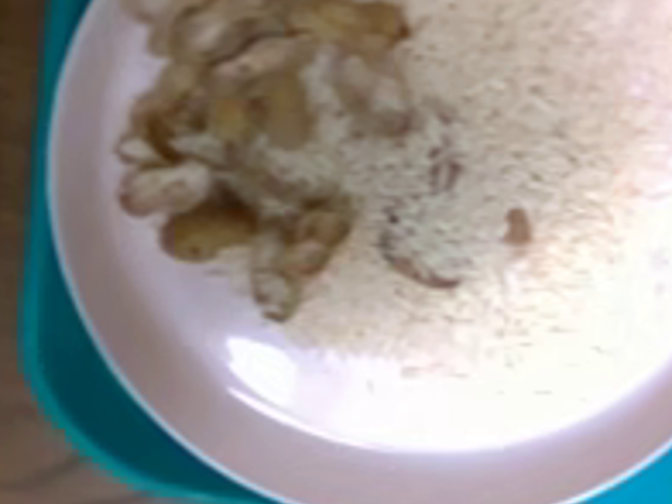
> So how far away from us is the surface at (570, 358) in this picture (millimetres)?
~303 millimetres.
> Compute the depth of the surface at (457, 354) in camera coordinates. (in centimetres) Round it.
~30 centimetres.
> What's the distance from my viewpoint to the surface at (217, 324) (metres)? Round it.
~0.31 metres.
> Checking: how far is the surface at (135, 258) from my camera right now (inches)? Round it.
~12 inches.
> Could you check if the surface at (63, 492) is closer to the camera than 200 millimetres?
No.
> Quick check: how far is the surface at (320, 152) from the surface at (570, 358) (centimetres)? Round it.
~9 centimetres.
